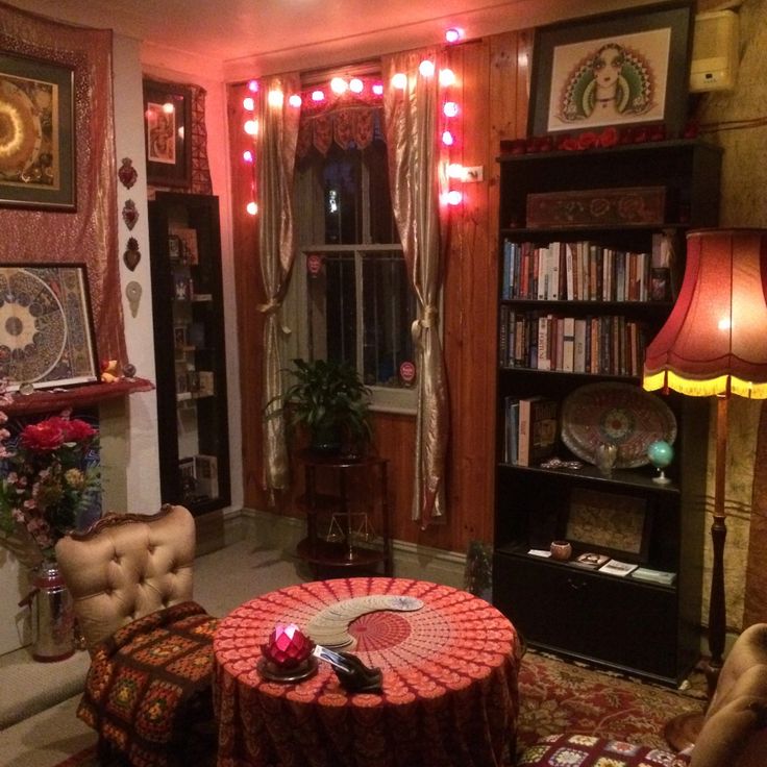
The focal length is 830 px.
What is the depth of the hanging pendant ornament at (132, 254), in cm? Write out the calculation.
Endpoints: (136, 239), (127, 269)
True size ≈ 15.0 cm
Apparent size = √((136 - 127)² + (269 - 239)²) = 31 px
Depth = focal length · true size / apparent size = 830 · 15.0 / 31 = 401.6 cm
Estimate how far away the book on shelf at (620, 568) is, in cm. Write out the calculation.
Endpoints: (598, 571), (637, 566)
True size ≈ 16.1 cm
Apparent size = √((637 - 598)² + (571 - 566)²) = 39 px
Depth = focal length · true size / apparent size = 830 · 16.1 / 39 = 342.6 cm
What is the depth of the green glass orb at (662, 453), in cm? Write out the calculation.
Endpoints: (660, 440), (661, 468)
True size ≈ 11.1 cm
Apparent size = √((661 - 660)² + (468 - 440)²) = 28 px
Depth = focal length · true size / apparent size = 830 · 11.1 / 28 = 329.0 cm
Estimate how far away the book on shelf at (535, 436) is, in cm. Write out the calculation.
Endpoints: (533, 398), (531, 466)
True size ≈ 29.1 cm
Apparent size = √((533 - 531)² + (466 - 398)²) = 68 px
Depth = focal length · true size / apparent size = 830 · 29.1 / 68 = 355.2 cm
